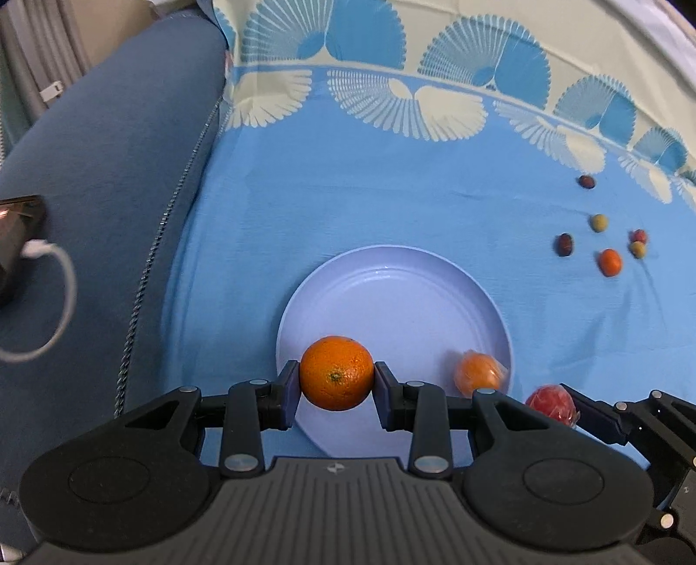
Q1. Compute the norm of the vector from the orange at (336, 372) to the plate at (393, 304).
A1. ~16.3 cm

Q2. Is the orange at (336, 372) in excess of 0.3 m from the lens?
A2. No

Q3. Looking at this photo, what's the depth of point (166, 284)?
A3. ~28.1 cm

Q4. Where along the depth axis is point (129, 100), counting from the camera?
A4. ~22.8 cm

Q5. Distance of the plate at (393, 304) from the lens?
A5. ~28.7 cm

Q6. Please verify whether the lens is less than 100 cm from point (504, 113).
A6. Yes

